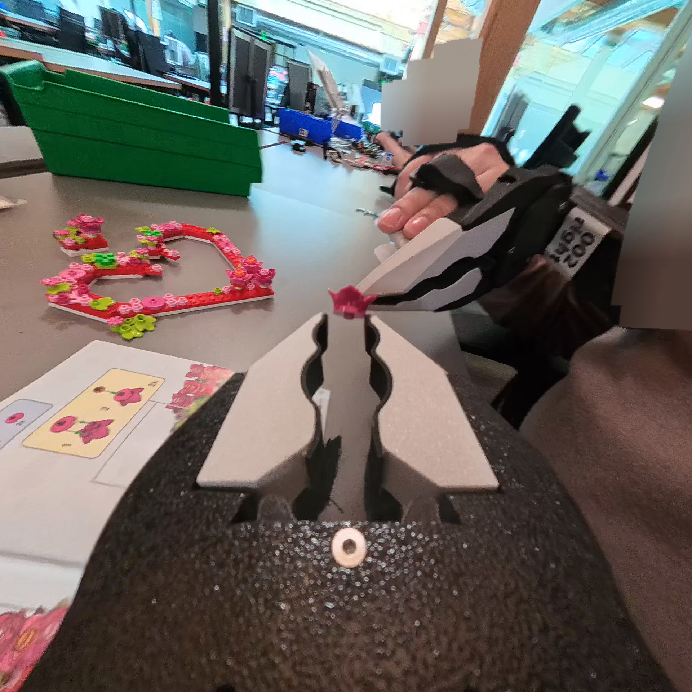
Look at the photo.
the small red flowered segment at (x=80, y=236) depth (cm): 27.4
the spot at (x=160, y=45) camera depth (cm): 351.3
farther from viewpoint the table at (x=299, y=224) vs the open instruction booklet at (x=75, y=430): table
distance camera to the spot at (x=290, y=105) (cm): 231.8
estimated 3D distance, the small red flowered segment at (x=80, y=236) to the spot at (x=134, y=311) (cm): 12.5
